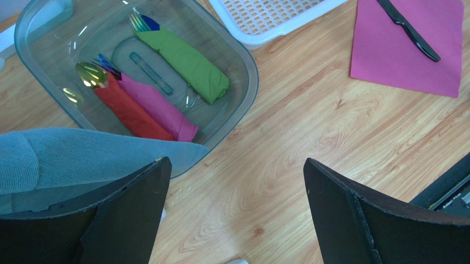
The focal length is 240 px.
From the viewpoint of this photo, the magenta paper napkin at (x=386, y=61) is 44 centimeters away.
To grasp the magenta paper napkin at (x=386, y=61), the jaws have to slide right.
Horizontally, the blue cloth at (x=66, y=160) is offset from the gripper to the left.
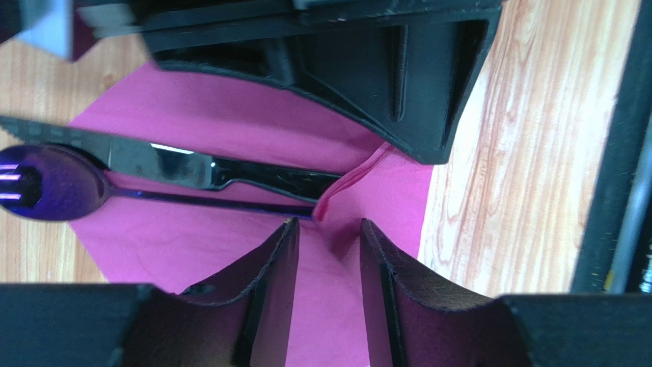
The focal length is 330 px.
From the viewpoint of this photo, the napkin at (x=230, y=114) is 17 centimeters away.
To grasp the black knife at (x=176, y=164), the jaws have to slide left.
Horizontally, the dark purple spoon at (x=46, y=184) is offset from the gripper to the left.
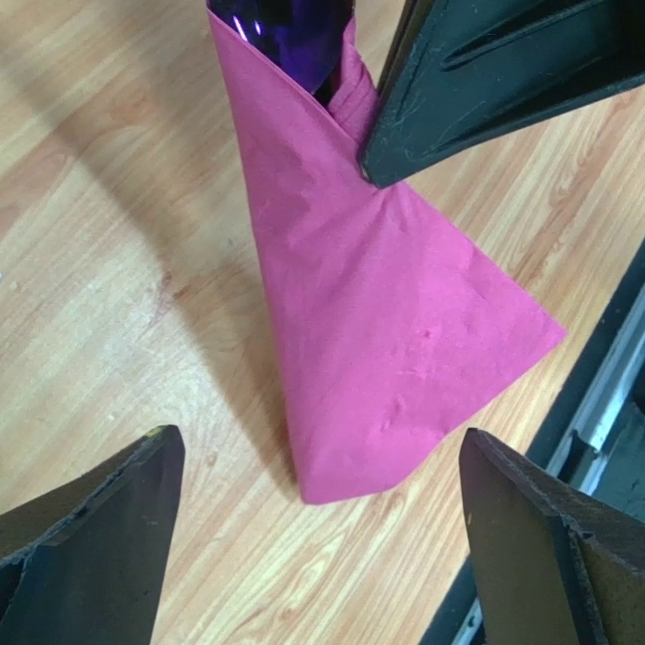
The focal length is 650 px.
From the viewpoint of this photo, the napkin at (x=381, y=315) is 22 centimeters away.
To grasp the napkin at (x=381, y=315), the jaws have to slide right.
